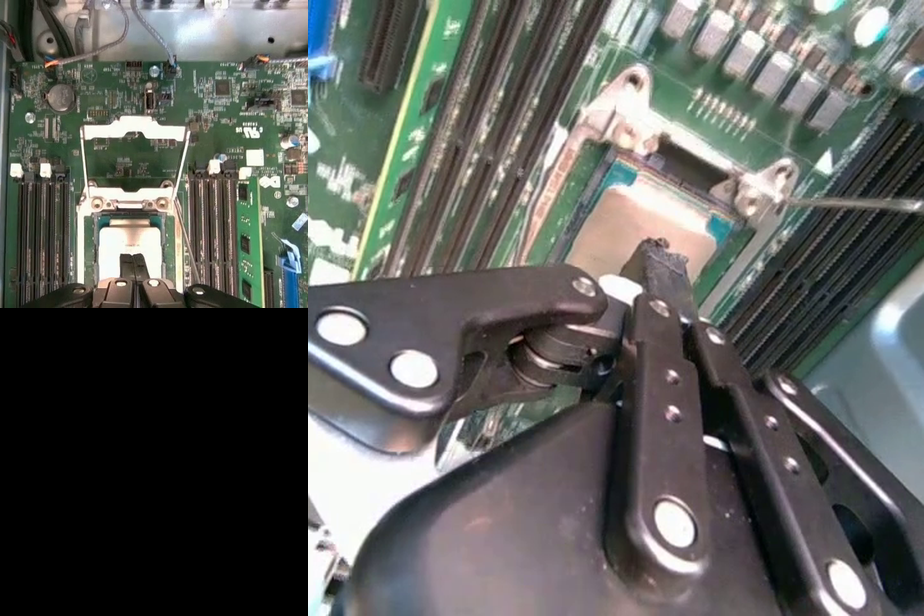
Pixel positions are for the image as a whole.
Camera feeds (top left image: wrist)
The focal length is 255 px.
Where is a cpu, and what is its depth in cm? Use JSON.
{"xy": [127, 240], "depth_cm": 17.6}
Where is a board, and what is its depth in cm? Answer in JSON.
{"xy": [219, 128], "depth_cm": 19.0}
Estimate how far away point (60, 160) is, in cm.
18.9
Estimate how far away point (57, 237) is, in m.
0.18
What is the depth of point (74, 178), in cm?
18.8
